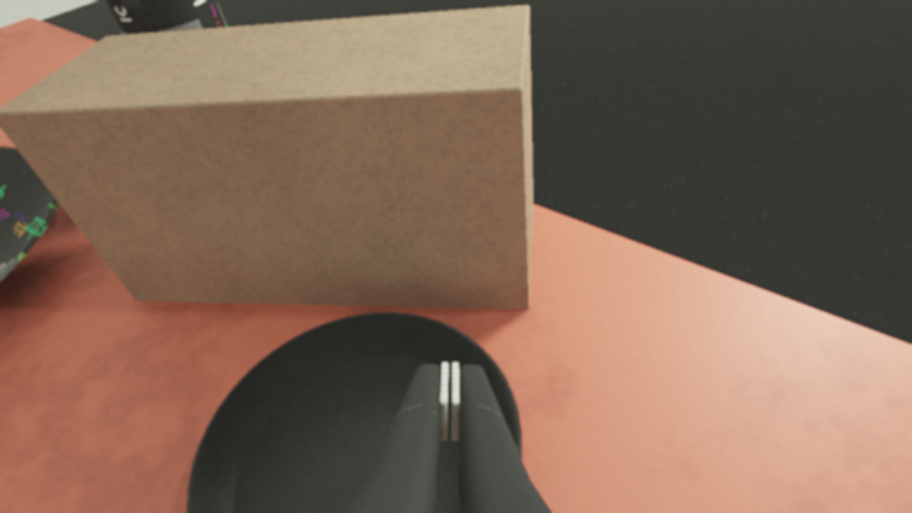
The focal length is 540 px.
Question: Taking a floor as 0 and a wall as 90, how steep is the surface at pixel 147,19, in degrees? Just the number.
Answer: 90

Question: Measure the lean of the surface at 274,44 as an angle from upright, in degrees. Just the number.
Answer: 90

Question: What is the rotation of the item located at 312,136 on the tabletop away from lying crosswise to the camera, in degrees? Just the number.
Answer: 7

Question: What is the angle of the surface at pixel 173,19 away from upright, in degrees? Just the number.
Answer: 0

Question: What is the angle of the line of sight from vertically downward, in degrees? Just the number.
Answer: 47

